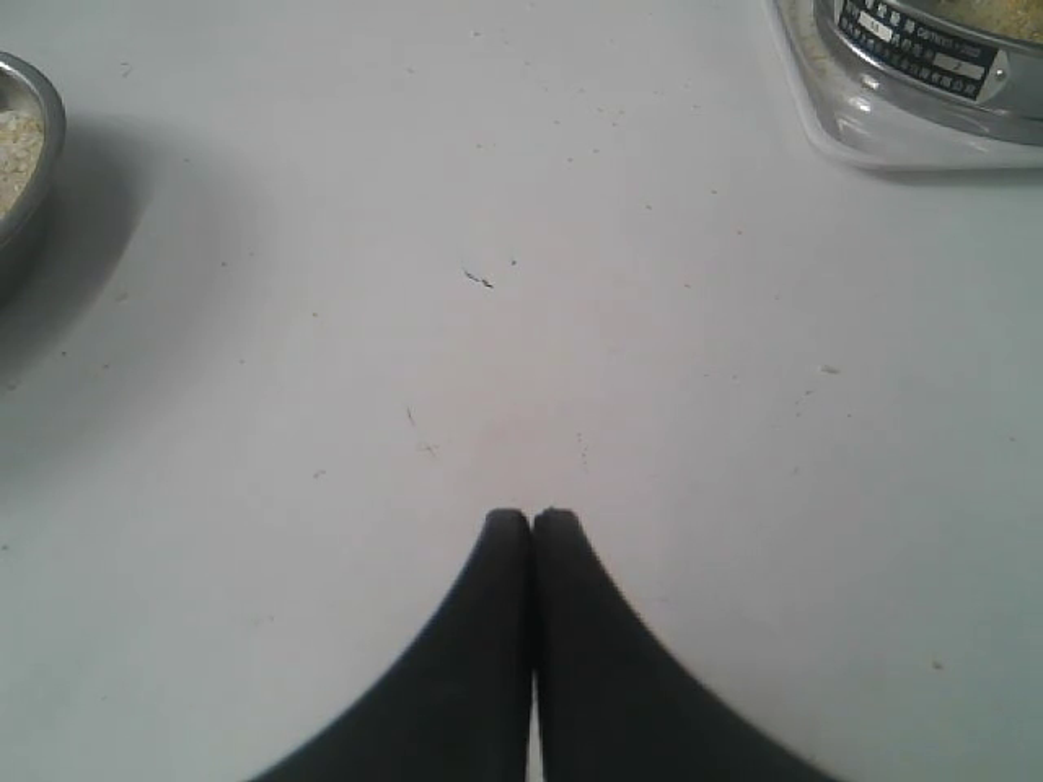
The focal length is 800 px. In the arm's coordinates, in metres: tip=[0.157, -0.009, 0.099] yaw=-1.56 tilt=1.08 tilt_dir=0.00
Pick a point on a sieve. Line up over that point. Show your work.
Sieve: pixel (931, 51)
Spot straight below the gripper: (522, 767)
Error right in the picture ≈ 0.177 m
Error up in the picture ≈ 0.272 m
Picture right, in the arm's axes = (cos(yaw), sin(yaw)) = (cos(-1.56), sin(-1.56)) = (0.011, -1.000)
Picture up, in the arm's axes = (-sin(yaw), cos(yaw)) = (1.000, 0.011)
Move = error right × picture right + error up × picture up = 0.177 × (0.011, -1.000) + 0.272 × (1.000, 0.011) = (0.274, -0.174) m
Goal = tip + move = (0.157, -0.009) + (0.274, -0.174) = (0.431, -0.183) m
Length of the move = √(0.274² + (-0.174)²) = 0.325 m
Lined up before the move (within 0.02 m)? 0.325 ≥ 0.02, so no
